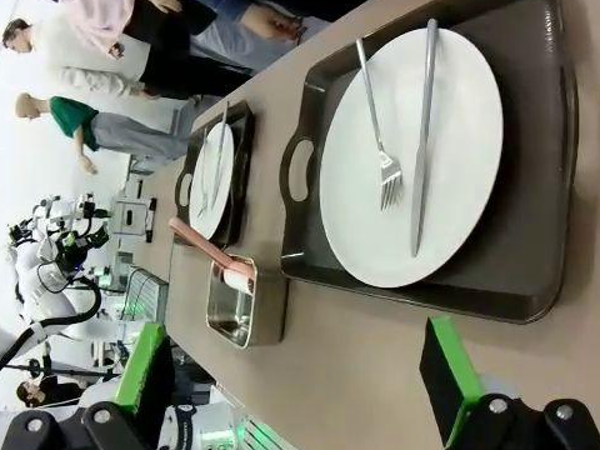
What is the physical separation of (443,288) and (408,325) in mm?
60

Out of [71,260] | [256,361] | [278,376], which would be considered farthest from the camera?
[71,260]

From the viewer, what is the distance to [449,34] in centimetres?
38.8

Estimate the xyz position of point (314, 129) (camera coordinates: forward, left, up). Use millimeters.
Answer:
(608, -19, 130)

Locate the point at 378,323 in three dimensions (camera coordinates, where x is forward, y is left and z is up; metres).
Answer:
(0.458, -0.080, -0.102)

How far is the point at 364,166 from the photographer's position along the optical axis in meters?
0.496

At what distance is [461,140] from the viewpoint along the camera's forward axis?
37.3 centimetres

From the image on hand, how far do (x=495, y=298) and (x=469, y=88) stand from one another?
0.181 meters

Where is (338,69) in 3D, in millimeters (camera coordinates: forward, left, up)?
(568, -49, 202)

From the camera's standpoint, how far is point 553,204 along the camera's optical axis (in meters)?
0.301

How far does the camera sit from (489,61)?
0.367 meters

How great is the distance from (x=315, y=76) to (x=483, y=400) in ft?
1.825

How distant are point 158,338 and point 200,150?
3.219ft

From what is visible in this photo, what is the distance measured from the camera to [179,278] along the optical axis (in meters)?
1.124

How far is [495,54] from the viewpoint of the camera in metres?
0.362

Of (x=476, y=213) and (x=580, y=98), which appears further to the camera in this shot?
(x=476, y=213)

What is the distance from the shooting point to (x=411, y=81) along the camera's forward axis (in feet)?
1.433

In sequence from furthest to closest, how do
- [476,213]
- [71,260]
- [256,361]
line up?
[71,260] → [256,361] → [476,213]

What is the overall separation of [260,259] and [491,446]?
648 millimetres

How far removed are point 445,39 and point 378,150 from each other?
0.140 meters

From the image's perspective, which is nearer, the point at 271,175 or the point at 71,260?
the point at 271,175

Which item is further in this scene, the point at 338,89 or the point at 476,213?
the point at 338,89

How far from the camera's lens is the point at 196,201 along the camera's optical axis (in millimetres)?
1018
